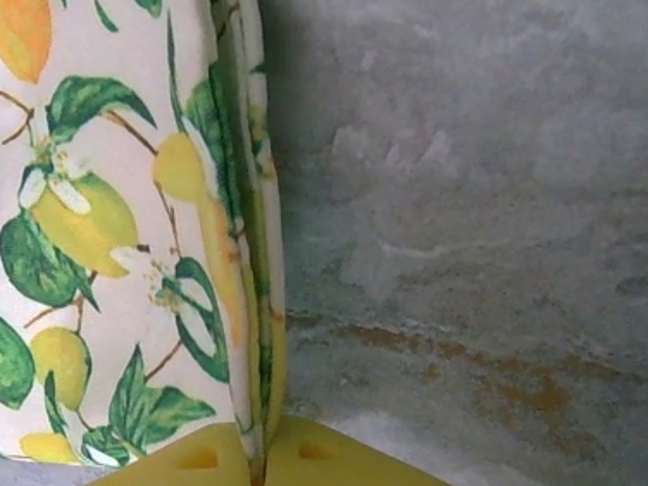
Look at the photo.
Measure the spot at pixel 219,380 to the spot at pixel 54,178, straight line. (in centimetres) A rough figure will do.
Roughly 5 cm.
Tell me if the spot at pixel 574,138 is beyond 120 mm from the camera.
no
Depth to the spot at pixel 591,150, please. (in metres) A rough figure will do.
Around 0.07 m.
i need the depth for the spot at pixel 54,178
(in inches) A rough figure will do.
Maybe 4 in.
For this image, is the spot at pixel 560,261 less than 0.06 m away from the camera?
no
